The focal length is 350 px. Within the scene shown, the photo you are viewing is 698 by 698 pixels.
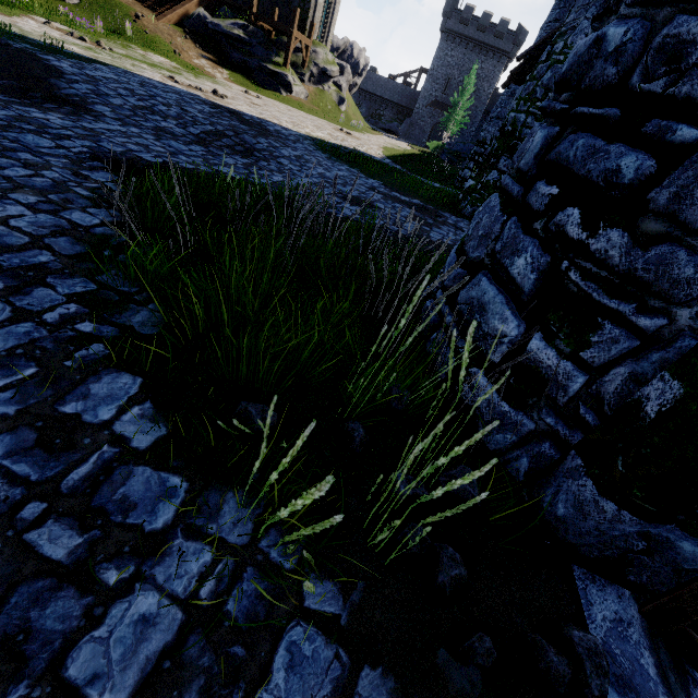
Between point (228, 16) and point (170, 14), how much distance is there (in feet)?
14.2

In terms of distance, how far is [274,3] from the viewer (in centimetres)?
2705

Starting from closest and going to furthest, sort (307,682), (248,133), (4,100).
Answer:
(307,682), (4,100), (248,133)

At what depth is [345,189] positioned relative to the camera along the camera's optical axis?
30.2 feet

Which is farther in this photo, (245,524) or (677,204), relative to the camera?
(677,204)

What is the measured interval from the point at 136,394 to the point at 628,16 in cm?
429

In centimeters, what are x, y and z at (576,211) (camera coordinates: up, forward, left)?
(98, 247, -161)

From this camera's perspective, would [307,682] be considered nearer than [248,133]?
Yes

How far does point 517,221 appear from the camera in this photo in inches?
117

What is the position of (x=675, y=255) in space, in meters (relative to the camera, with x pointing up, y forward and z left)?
(0.54, 2.04, -1.91)

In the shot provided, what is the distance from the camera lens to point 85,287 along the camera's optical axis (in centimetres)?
276

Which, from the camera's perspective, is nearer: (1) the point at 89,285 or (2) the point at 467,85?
(1) the point at 89,285

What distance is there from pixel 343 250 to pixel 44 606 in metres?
4.06

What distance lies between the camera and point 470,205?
12.5 metres

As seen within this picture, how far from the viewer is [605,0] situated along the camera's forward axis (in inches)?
116

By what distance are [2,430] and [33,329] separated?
0.83 meters

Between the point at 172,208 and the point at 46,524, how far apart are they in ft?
12.4

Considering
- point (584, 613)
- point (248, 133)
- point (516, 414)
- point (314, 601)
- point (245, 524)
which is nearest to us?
point (314, 601)

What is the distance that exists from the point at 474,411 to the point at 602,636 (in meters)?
1.53

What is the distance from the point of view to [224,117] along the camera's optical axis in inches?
400

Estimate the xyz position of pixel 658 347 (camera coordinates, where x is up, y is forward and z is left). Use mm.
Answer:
(10, 2066, -1831)

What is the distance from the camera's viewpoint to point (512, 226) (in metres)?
2.97

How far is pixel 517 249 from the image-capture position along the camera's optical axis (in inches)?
112
